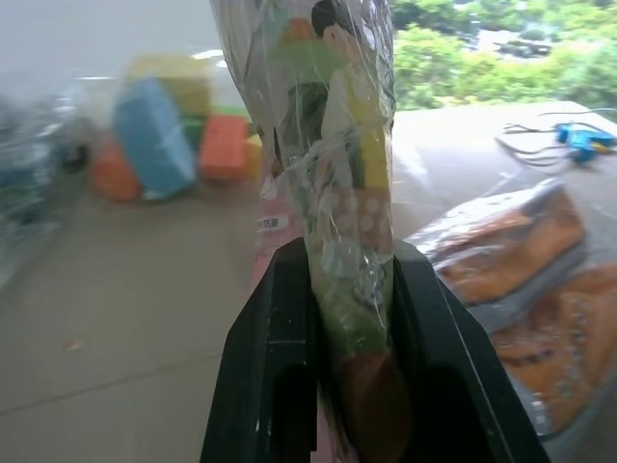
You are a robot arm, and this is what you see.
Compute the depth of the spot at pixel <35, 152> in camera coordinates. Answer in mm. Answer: 405 millimetres
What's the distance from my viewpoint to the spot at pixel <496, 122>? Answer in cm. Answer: 74.7 centimetres
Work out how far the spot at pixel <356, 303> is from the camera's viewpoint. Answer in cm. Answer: 6.1 centimetres
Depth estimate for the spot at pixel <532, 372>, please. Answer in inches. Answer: 10.4 inches
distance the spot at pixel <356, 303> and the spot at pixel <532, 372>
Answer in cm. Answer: 26.8 centimetres
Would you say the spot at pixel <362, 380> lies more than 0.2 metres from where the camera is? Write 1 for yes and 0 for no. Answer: 0
